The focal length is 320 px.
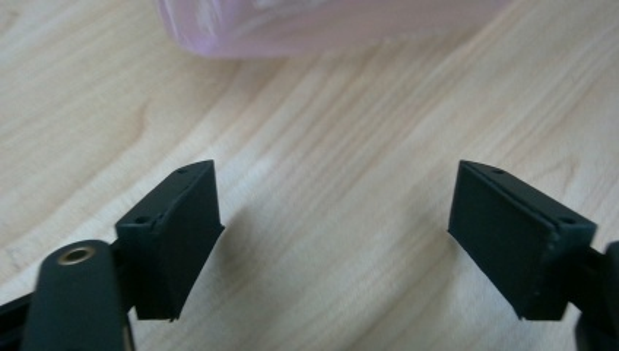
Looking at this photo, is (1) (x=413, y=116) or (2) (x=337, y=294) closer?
(2) (x=337, y=294)

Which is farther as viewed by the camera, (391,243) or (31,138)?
(31,138)

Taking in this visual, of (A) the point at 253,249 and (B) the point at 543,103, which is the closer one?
(A) the point at 253,249

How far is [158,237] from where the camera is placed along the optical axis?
0.214 feet

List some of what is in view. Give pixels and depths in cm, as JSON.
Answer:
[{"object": "bag", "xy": [321, 29], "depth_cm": 14.8}]

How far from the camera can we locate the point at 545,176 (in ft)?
0.377

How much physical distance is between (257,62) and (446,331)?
12.5 centimetres

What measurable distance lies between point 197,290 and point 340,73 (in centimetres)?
10.1

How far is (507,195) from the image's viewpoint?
0.073 m

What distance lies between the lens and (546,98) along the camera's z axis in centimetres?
13.0

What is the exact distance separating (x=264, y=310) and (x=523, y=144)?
0.112 m

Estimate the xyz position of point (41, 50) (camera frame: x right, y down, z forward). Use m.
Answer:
(-0.124, -0.058, 0.146)

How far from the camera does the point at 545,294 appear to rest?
0.065 meters

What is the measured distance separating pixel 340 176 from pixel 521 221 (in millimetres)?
60

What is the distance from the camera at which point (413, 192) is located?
113 millimetres

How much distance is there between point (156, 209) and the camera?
0.070 metres

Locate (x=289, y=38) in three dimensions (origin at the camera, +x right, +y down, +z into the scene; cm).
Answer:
(-0.9, -6.3, 14.5)

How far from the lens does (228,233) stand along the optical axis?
0.108m
